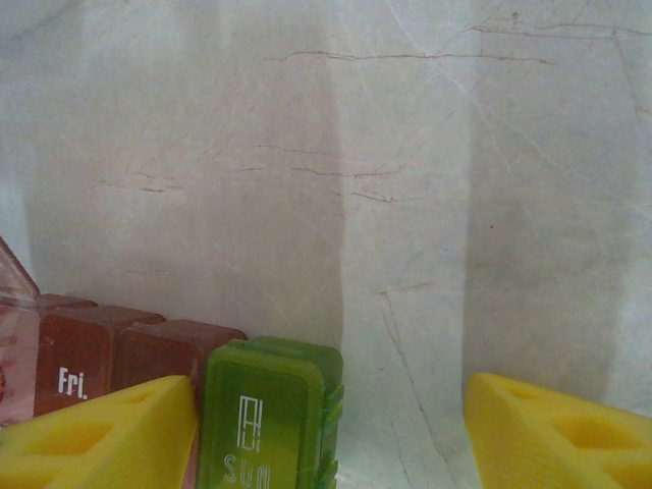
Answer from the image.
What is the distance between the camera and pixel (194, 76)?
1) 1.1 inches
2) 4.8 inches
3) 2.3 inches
2)
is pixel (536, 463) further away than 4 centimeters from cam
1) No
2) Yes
2)
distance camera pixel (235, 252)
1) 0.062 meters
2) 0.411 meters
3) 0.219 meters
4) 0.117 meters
4)
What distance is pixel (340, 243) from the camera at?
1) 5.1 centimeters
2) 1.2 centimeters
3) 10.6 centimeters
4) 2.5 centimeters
3)
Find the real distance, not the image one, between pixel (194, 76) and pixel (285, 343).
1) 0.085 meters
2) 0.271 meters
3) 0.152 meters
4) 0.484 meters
1)
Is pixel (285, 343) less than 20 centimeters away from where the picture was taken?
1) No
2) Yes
2)
